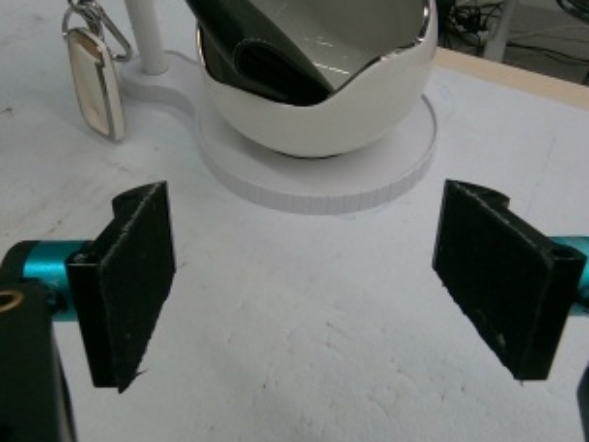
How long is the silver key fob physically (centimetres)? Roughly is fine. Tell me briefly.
The longest measurement of the silver key fob is around 7 centimeters.
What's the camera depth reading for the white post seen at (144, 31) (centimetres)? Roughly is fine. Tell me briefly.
The camera is separated from the white post seen at (144, 31) by 31 centimeters.
